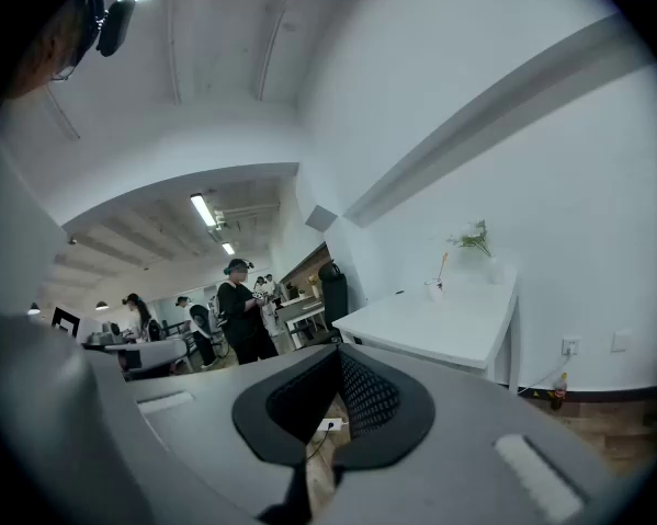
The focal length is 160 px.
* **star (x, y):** No star visible.
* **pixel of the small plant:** x=474, y=241
